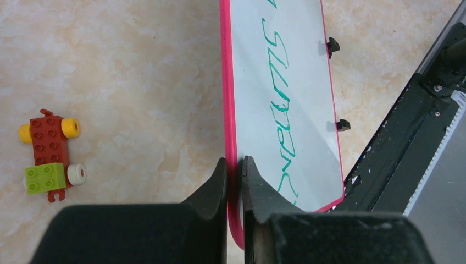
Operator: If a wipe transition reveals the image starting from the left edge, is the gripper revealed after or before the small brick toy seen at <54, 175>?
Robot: after
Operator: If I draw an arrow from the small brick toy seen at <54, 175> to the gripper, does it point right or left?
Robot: right
